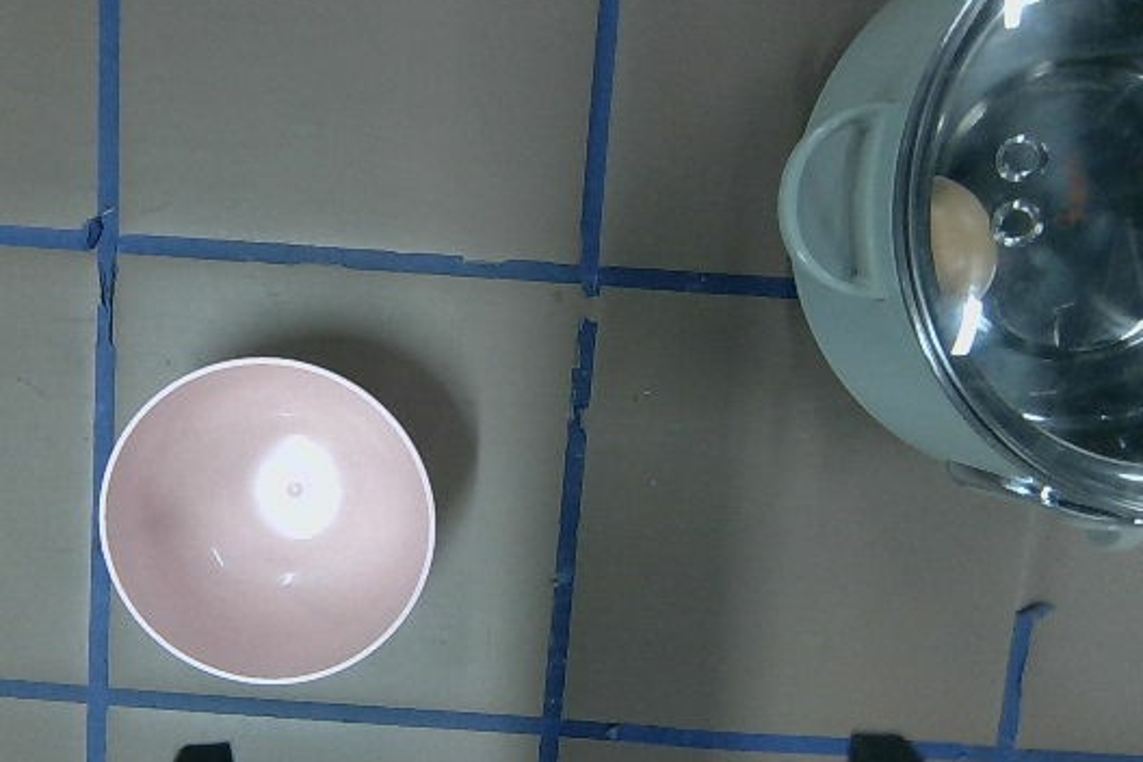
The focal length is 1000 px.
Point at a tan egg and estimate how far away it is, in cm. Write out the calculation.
Pixel: (962, 239)
Endpoints: (964, 187), (964, 297)
Span in pixels = 297 − 187 = 110 px
Real span ≈ 4.6 cm
Distance = focal length × real span ÷ span in pixels = 1000 × 4.6 ÷ 110 = 41.8 cm
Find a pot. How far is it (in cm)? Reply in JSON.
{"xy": [962, 195], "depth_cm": 41.6}
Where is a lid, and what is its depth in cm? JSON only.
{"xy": [1020, 163], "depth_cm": 44.3}
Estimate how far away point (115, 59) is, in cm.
48.2
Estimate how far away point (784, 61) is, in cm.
47.8
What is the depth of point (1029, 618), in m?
0.515
